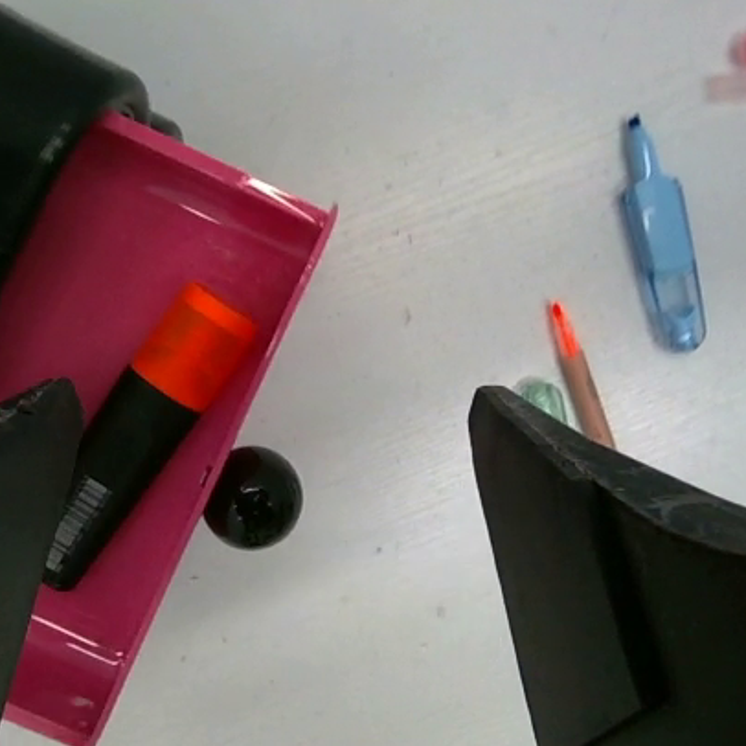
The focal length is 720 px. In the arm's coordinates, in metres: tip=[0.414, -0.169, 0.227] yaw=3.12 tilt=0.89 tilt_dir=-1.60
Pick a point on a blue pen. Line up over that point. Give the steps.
Blue pen: pixel (651, 201)
Where the gripper would land: (287, 356)
Error right in the picture ≈ 0.174 m
Error up in the picture ≈ 0.076 m
Picture right, in the arm's axes = (cos(yaw), sin(yaw)) = (cos(3.12), sin(3.12)) = (-1.000, 0.022)
Picture up, in the arm's axes = (-sin(yaw), cos(yaw)) = (-0.022, -1.000)
Move = error right · picture right + error up · picture up = 0.174 · (-1.000, 0.022) + 0.076 · (-0.022, -1.000) = (-0.176, -0.072) m
New position = tip + move = (0.414, -0.169) + (-0.176, -0.072) = (0.238, -0.241) m
Distance to move = √((-0.176)² + (-0.072)²) = 0.190 m
Already lined up (within 0.02 m)? 0.190 ≥ 0.02, so no
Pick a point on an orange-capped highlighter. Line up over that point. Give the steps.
Orange-capped highlighter: pixel (197, 344)
Where the gripper would land: (287, 356)
Error right in the picture ≈ -0.024 m
Error up in the picture ≈ 0.009 m
Picture right, in the arm's axes = (cos(yaw), sin(yaw)) = (cos(3.12), sin(3.12)) = (-1.000, 0.022)
Picture up, in the arm's axes = (-sin(yaw), cos(yaw)) = (-0.022, -1.000)
Move = error right · picture right + error up · picture up = -0.024 · (-1.000, 0.022) + 0.009 · (-0.022, -1.000) = (0.024, -0.010) m
New position = tip + move = (0.414, -0.169) + (0.024, -0.010) = (0.438, -0.179) m
Distance to move = √(0.024² + (-0.010)²) = 0.026 m
Already lined up (within 0.02 m)? 0.026 ≥ 0.02, so no
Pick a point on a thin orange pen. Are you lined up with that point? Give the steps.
Thin orange pen: pixel (574, 366)
Where the gripper would land: (287, 356)
Error right in the picture ≈ 0.140 m
Error up in the picture ≈ -0.004 m
Picture right, in the arm's axes = (cos(yaw), sin(yaw)) = (cos(3.12), sin(3.12)) = (-1.000, 0.022)
Picture up, in the arm's axes = (-sin(yaw), cos(yaw)) = (-0.022, -1.000)
Move = error right · picture right + error up · picture up = 0.140 · (-1.000, 0.022) + (-0.004) · (-0.022, -1.000) = (-0.140, 0.007) m
New position = tip + move = (0.414, -0.169) + (-0.140, 0.007) = (0.274, -0.162) m
Distance to move = √((-0.140)² + 0.007²) = 0.140 m
Lined up (within 0.02 m)? 0.140 ≥ 0.02, so no
